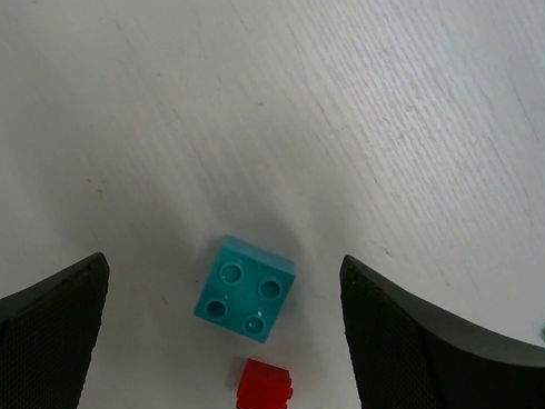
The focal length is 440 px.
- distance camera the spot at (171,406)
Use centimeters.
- 19.7 centimeters
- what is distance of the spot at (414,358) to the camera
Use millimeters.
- 88 millimeters
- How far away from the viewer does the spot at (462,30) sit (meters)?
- 0.174 meters
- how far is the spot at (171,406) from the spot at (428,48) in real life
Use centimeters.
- 19.0 centimeters
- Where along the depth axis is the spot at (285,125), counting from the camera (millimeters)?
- 178 millimeters
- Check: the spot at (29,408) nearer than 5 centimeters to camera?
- No
